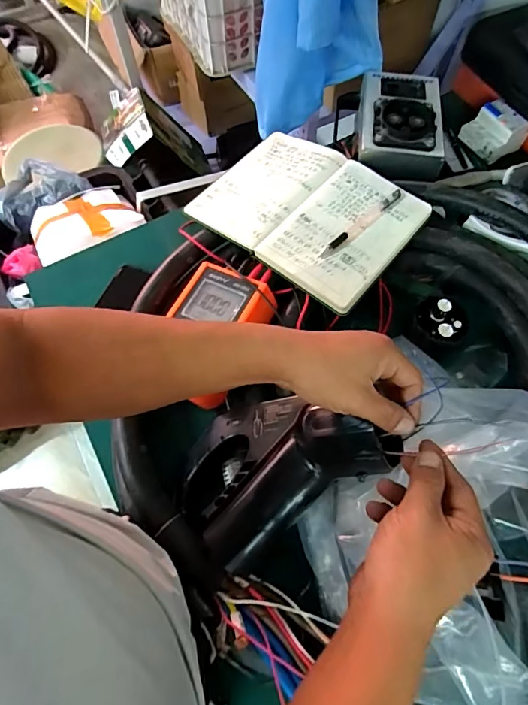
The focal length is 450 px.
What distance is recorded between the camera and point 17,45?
6.631 ft

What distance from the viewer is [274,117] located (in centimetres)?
74.0

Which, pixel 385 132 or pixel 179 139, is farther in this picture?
pixel 179 139

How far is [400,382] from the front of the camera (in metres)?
0.368

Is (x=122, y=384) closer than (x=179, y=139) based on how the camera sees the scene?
Yes

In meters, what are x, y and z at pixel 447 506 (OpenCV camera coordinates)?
(0.134, 0.108, 0.338)

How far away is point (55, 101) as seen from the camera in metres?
1.642

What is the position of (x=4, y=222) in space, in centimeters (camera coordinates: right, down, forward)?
(-63.0, -32.3, 108.6)

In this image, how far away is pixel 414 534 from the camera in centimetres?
30.6

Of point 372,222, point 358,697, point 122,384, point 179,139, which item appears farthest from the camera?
point 179,139

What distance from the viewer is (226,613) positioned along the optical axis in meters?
0.457

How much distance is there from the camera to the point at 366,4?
521mm

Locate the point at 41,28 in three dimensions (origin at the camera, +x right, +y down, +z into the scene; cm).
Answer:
(-109.3, -160.1, 205.1)

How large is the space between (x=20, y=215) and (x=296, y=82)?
2.572 feet

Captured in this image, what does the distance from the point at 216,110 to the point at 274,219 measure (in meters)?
1.295

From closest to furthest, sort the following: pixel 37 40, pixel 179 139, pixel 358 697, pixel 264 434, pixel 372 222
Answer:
pixel 358 697, pixel 264 434, pixel 372 222, pixel 179 139, pixel 37 40

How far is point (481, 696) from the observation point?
365mm

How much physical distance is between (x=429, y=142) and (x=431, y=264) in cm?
17.3

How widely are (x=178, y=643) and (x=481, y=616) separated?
23.3cm

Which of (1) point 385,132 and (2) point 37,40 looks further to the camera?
(2) point 37,40

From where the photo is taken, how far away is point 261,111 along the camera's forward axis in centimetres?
74.6

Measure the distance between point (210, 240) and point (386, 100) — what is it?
0.334m

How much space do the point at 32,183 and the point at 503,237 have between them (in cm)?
105.2
